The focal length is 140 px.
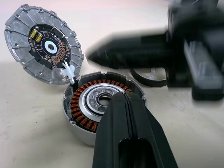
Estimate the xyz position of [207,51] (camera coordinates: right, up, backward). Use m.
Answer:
(0.058, 0.019, -0.082)

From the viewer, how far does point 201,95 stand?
7.0 centimetres

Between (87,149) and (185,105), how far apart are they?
0.145m

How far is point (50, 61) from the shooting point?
0.150m

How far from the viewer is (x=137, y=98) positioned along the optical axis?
3.18 inches

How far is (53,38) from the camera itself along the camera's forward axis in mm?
163

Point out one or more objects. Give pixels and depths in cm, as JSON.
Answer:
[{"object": "motor housing", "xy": [87, 105], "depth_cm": 14.4}]

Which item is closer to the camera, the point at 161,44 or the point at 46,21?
the point at 161,44

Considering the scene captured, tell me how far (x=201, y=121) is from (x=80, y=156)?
0.154 metres

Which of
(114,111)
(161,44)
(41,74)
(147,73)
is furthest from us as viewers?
(147,73)

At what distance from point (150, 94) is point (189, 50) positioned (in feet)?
0.396

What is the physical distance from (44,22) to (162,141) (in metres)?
0.164

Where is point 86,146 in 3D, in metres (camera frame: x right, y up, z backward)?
(-0.024, -0.064, -0.137)

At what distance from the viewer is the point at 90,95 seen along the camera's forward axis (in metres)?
0.157

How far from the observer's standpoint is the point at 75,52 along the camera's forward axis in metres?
0.182

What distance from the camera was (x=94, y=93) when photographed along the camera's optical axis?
0.521 feet

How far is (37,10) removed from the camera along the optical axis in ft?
0.489

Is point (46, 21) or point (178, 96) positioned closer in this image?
point (46, 21)
